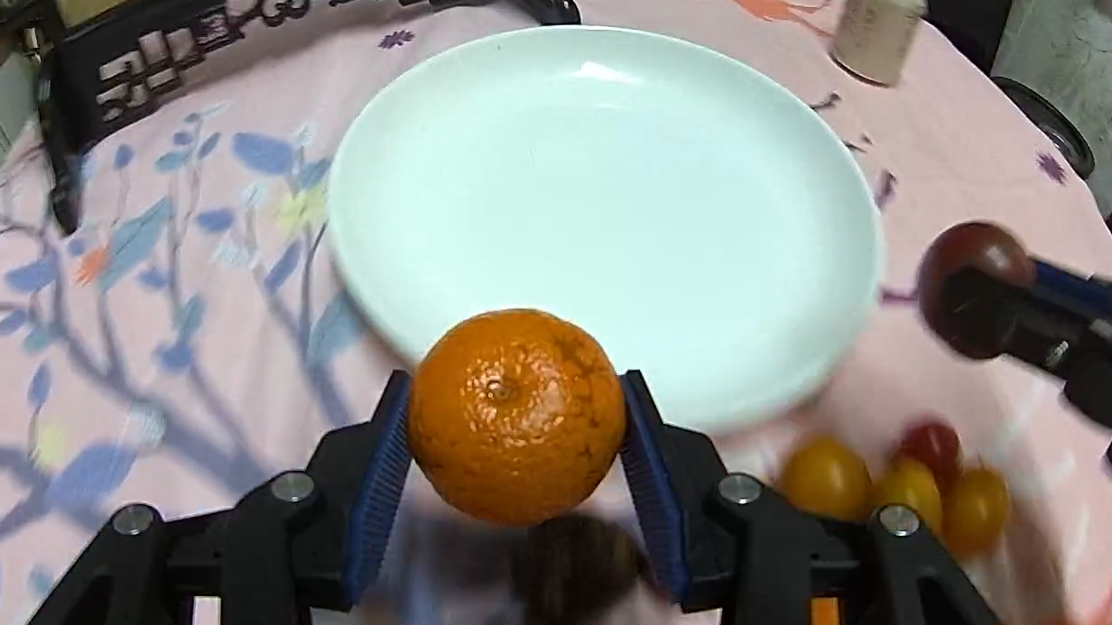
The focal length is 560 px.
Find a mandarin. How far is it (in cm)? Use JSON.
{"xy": [515, 403], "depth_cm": 9.7}
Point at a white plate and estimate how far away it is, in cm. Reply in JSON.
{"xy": [641, 188], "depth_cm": 27.4}
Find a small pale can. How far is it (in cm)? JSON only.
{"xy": [886, 4], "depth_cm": 31.4}
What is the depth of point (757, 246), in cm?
24.8
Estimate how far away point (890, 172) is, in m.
0.289
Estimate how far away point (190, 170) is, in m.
0.290
